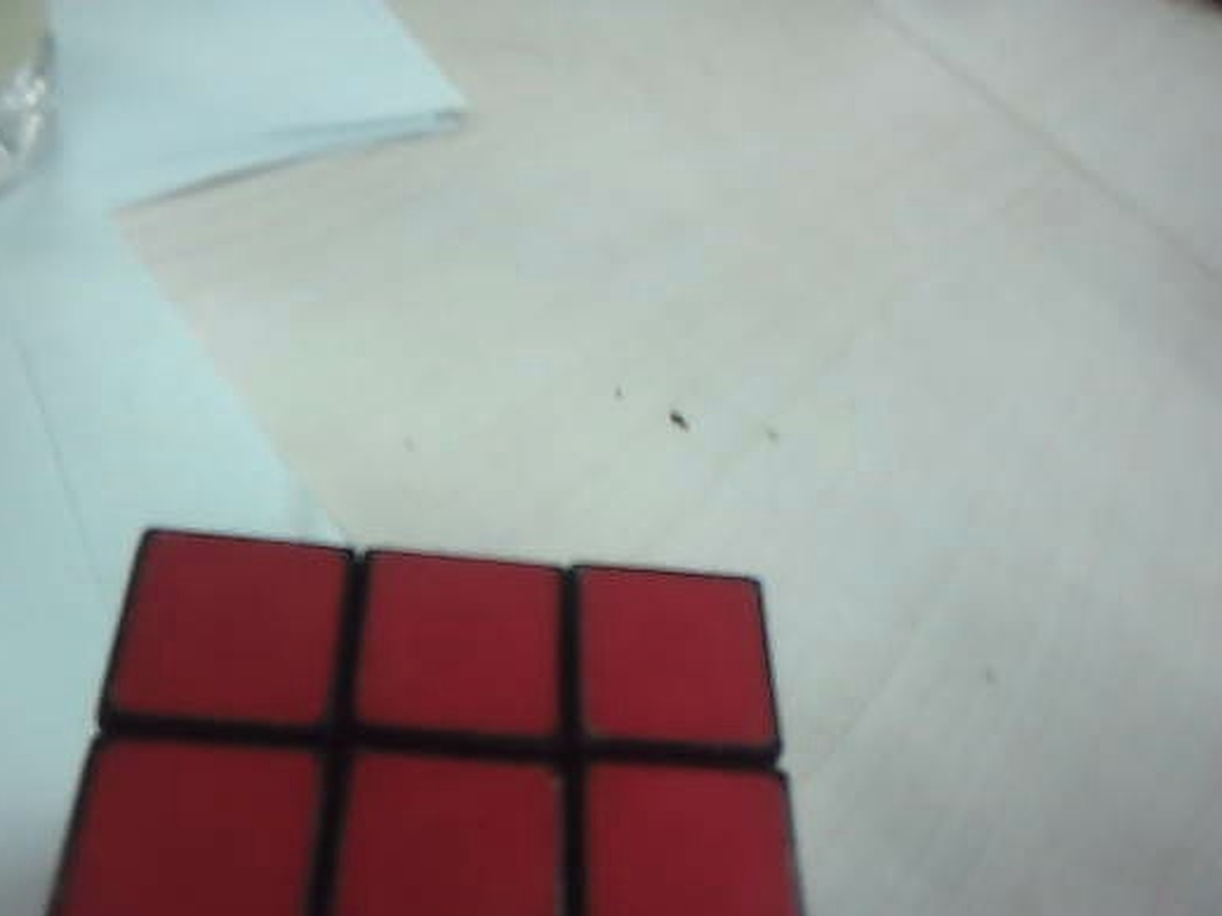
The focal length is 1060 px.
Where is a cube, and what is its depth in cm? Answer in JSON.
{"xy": [194, 834], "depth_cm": 8.0}
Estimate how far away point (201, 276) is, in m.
0.211
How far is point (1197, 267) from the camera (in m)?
0.357
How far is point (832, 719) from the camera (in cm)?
20.5
